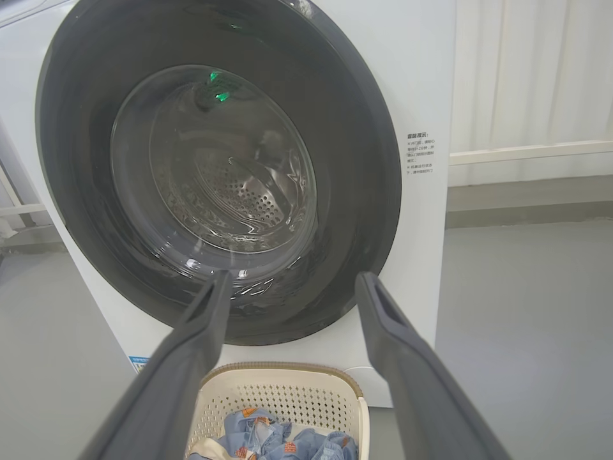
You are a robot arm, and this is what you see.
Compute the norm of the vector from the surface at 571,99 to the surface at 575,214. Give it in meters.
0.394 meters.
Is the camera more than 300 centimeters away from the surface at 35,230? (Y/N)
N.
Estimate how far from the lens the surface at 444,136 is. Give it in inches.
13.5 inches.
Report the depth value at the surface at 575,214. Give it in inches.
45.1 inches.
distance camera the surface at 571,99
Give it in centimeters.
108.1 centimeters.
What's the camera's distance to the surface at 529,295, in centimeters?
82.6 centimeters.
